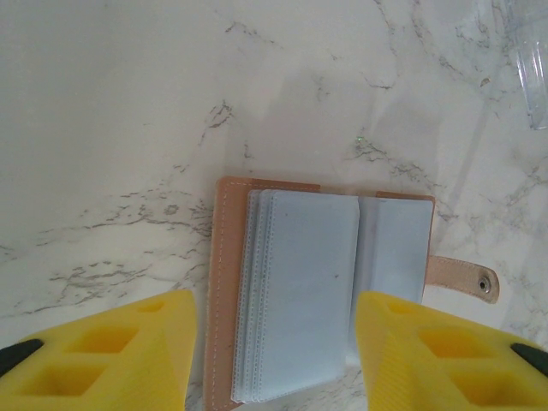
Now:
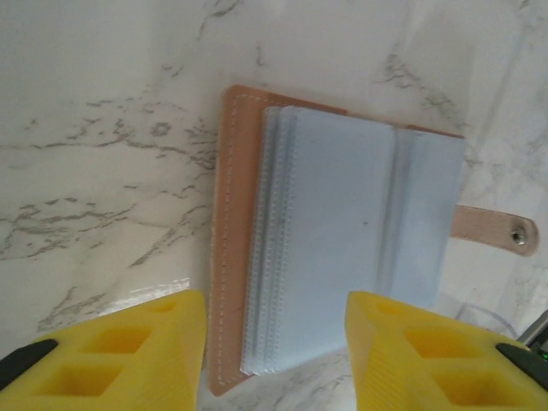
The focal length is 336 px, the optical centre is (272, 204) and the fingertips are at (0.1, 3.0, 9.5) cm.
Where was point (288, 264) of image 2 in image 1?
[269, 310]
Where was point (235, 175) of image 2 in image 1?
[226, 241]
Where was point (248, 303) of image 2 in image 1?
[236, 342]
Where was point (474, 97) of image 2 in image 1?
[443, 161]
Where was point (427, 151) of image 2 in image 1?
[392, 213]
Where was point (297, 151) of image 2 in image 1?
[274, 223]
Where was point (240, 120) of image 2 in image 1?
[229, 201]
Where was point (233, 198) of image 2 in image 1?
[224, 258]
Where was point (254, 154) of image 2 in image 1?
[241, 225]
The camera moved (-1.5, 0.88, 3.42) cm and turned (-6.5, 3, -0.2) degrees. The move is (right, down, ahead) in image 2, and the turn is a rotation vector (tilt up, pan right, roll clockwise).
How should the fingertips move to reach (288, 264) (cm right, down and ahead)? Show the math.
Same point in image 1: (269, 310)
Lens distortion: small
Without the rotation = (269, 310) rotated by (6.5, -3, 0.2) degrees = (251, 269)
Parallax in x = 251 − 288 = -37 px
Pixels from centre = 251 − 272 = -21 px
Depth = (focal length × move right − pixels from centre × move ahead) ÷ parallax = (336 × (-1.5) − (-21) × 3.42) ÷ (-37) = (-504 − (-71.82)) ÷ (-37) = -432.18 ÷ (-37) = 11.7 cm
Right of the camera = (x − centre x) × depth ÷ focal length = (288 − 272) × 11.7 ÷ 336 = 0.6 cm
Down from the camera = (y − centre y) × depth ÷ focal length = (264 − 204) × 11.7 ÷ 336 = 2.1 cm
Offset = (right, down, depth) − fingertips = (0.6, 2.1, 11.7) − (0.1, 3.0, 9.5) = (0.5, -0.9, 2.2) cm
Between the fingers? no
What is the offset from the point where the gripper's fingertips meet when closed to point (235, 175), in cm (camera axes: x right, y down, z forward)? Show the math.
Same point in image 1: (226, 241)
Lens distortion: small
Without the rotation = (226, 241) rotated by (6.5, -3, 0.2) degrees = (208, 203)
Parallax in y = 203 − 175 = 28 px
Pixels from centre = 203 − 204 = -1 px
Depth = (focal length × move down − pixels from centre × move ahead) ÷ parallax = (336 × 0.88 − (-1) × 3.42) ÷ 28 = (295.68 − (-3.42)) ÷ 28 = 299.1 ÷ 28 = 10.7 cm
Right of the camera = (x − centre x) × depth ÷ focal length = (235 − 272) × 10.7 ÷ 336 = -1.2 cm
Down from the camera = (y − centre y) × depth ÷ focal length = (175 − 204) × 10.7 ÷ 336 = -0.9 cm
Offset = (right, down, depth) − fingertips = (-1.2, -0.9, 10.7) − (0.1, 3.0, 9.5) = (-1.3, -3.9, 1.2) cm
Between the fingers? no
